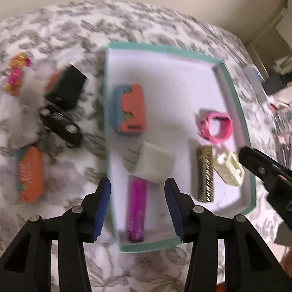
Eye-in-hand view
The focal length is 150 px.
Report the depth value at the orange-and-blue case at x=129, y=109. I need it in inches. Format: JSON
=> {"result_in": 7.2}
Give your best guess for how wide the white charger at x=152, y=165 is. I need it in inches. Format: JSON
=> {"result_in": 1.7}
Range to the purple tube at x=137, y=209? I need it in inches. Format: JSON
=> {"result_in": 6.6}
